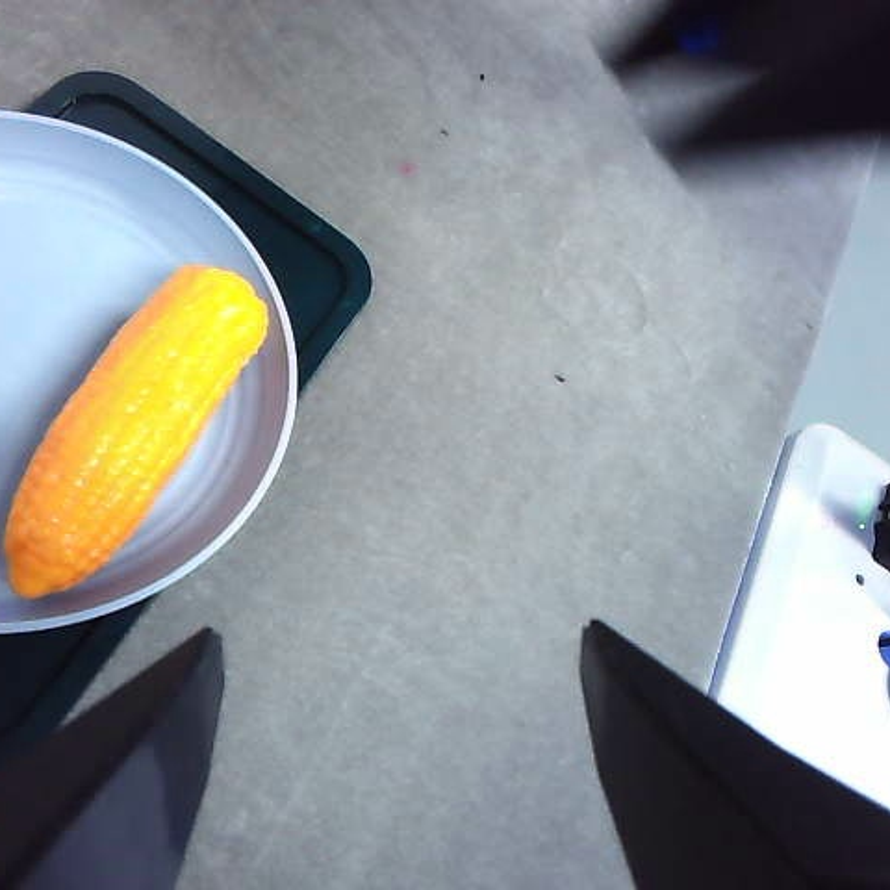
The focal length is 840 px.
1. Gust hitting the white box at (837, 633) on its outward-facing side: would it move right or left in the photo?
left
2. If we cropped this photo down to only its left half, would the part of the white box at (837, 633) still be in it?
no
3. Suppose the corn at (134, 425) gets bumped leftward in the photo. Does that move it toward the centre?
no
